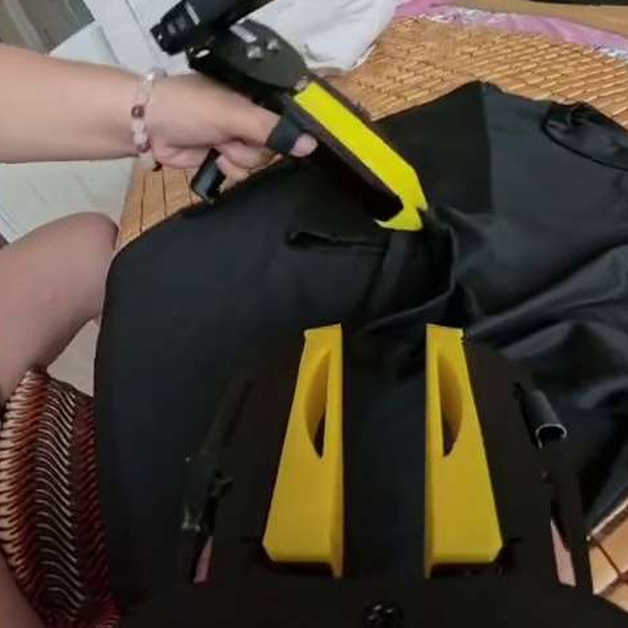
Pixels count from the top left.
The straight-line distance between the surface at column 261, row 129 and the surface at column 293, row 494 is twenty-one centimetres.
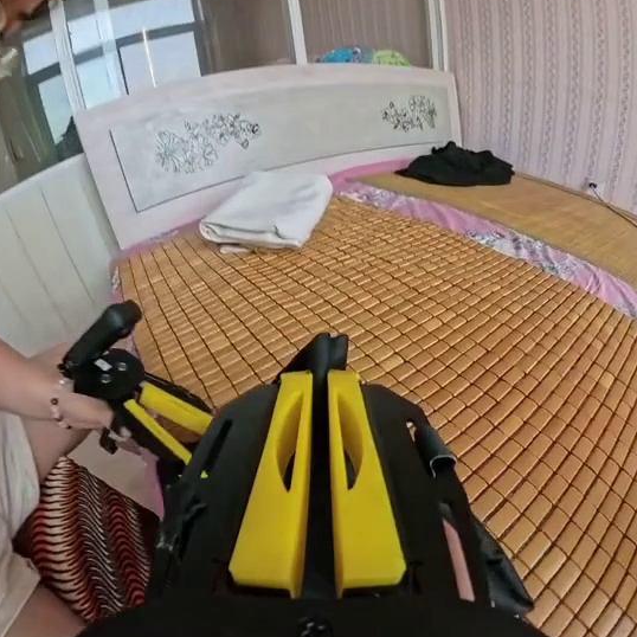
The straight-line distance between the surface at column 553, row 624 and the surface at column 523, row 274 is sixty-seven centimetres.
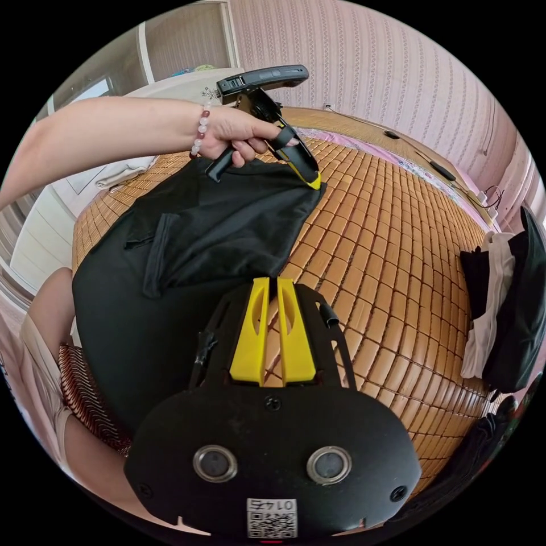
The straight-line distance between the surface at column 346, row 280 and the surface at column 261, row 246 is twelve centimetres.
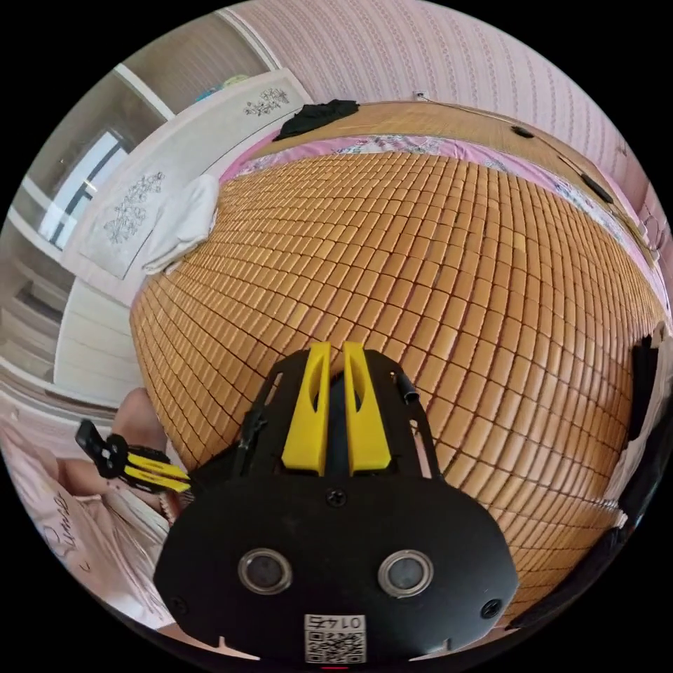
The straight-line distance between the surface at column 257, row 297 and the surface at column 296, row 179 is thirty-eight centimetres.
